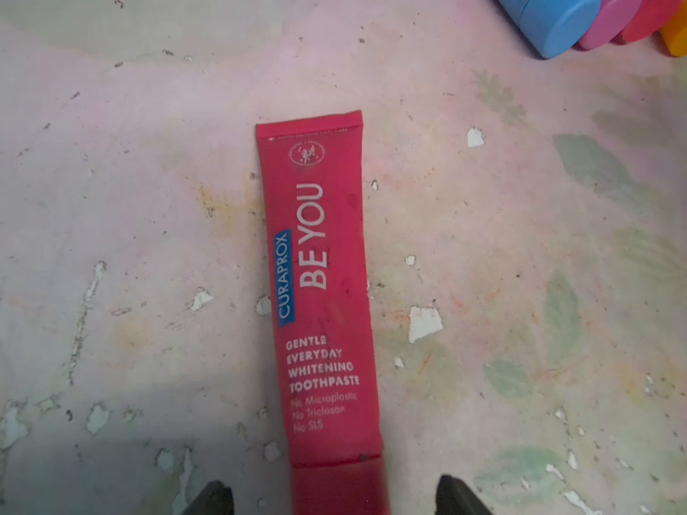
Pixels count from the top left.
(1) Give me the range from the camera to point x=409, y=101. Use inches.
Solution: 6.7
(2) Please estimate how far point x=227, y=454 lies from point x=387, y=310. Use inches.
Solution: 2.9
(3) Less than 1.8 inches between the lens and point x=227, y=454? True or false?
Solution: false
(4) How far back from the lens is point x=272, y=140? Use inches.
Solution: 5.5
